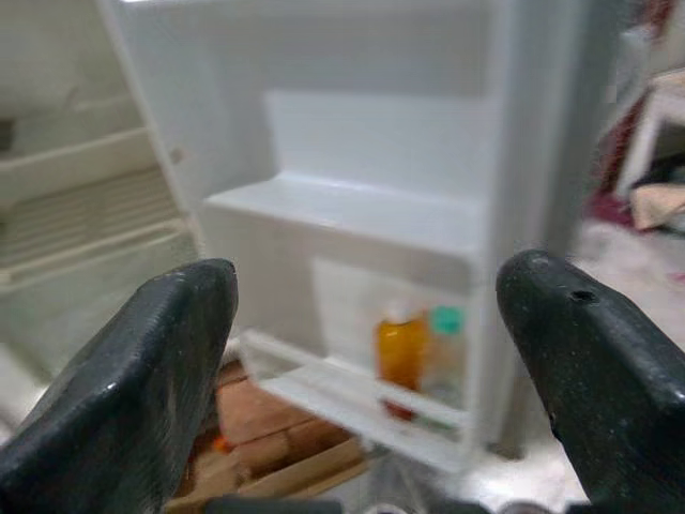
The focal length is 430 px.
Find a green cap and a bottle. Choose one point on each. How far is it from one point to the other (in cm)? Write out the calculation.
Green cap: pixel (445, 318), depth ~ 45.6 cm
Bottle: pixel (402, 331), depth ~ 49.8 cm
Difference across the image ~ 4.5 cm
Depth difference = 49.8 - 45.6 = 4.2 cm
Straight-line distance = sqrt(difference across the image**2 + depth difference**2) = sqrt(4.5**2 + 4.2**2) = 6.2 cm
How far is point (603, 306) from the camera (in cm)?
7.1
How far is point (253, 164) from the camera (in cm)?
50.7
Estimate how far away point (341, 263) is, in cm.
54.8
